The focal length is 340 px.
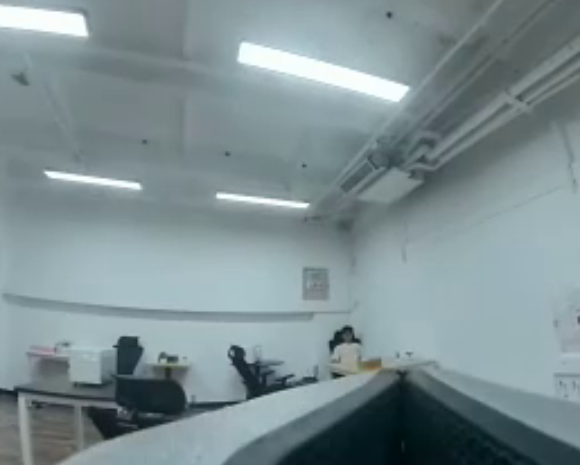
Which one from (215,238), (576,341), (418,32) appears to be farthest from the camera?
(215,238)

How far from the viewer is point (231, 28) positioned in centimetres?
285.3

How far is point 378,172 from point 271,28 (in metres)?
1.948

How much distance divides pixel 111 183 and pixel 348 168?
9.587ft

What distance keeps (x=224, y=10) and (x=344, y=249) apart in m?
4.590

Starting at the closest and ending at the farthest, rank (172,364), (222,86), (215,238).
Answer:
1. (222,86)
2. (172,364)
3. (215,238)

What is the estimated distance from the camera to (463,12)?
231.5 centimetres

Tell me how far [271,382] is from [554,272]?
375.5 cm

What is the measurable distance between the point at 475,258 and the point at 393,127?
69.13 inches

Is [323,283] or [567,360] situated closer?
[567,360]

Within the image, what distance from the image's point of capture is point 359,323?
5.782m

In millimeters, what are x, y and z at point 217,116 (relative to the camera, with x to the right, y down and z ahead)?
(-879, -1330, 3986)

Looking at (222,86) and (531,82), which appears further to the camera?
(222,86)

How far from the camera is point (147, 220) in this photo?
5.669 m

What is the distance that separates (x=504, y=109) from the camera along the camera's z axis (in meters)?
2.274

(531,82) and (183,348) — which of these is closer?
(531,82)

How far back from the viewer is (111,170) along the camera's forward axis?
4706 millimetres

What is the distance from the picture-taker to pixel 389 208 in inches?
200.39

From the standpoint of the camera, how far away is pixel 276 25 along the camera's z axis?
278.9 centimetres

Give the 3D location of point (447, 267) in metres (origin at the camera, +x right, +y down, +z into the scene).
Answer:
(1.766, 0.429, 3.603)

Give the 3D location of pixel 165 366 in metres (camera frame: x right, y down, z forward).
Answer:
(-1.827, 1.903, 4.944)

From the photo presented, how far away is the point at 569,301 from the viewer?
187.9 cm

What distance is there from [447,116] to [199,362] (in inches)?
197.40
